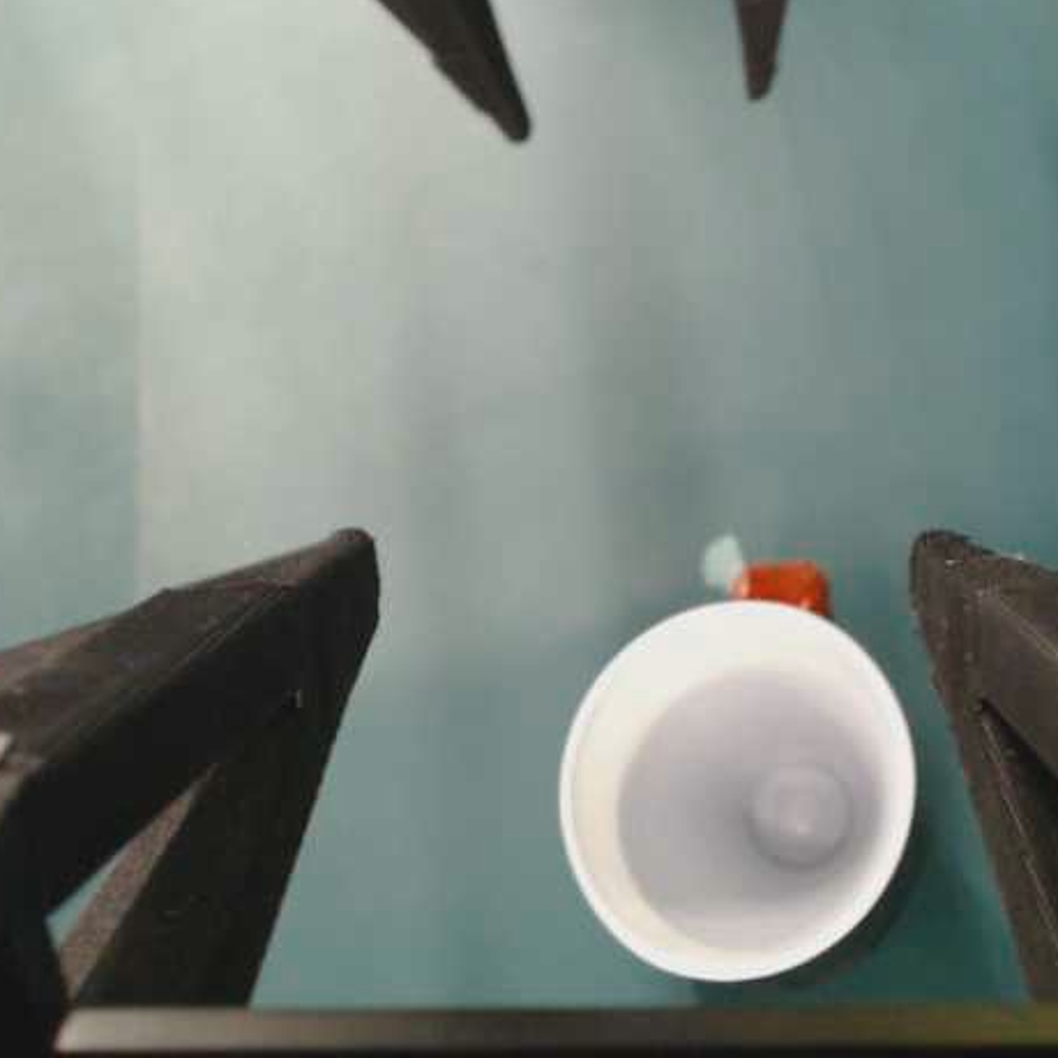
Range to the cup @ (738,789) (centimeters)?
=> 38.7 cm.
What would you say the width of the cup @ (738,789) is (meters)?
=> 0.079 m.
